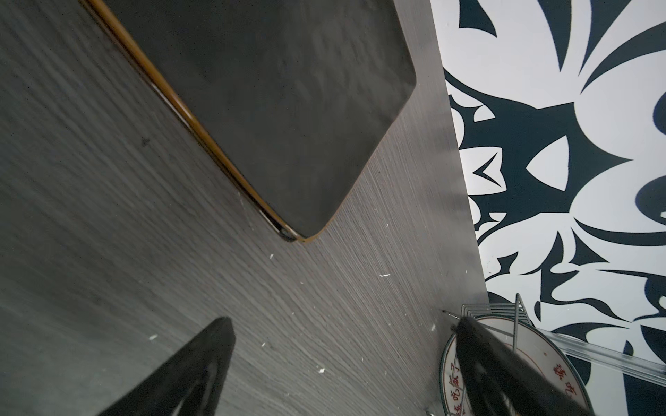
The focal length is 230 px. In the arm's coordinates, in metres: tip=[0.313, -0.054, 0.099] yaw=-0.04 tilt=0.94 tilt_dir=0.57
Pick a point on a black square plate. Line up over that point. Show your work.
Black square plate: at (270, 107)
Where the gripper would land: (238, 284)
Offset right in the image: about -0.005 m, ignoring height (the point only appears right of the landing spot because of the viewpoint)
Offset up in the image: about 0.095 m
Image right, in the arm's axes = (cos(yaw), sin(yaw)) = (cos(-0.04), sin(-0.04)) = (0.999, -0.040)
Image up, in the arm's axes = (-sin(yaw), cos(yaw)) = (0.040, 0.999)
Move = offset right * image right + offset up * image up = -0.005 * (0.999, -0.040) + 0.095 * (0.040, 0.999) = (-0.001, 0.095) m
New position = tip + move = (0.313, -0.054) + (-0.001, 0.095) = (0.312, 0.041) m
Length of the move = sqrt((-0.001)^2 + 0.095^2) = 0.095 m
Lined up already (within 0.02 m)? 0.095 >= 0.02, so no
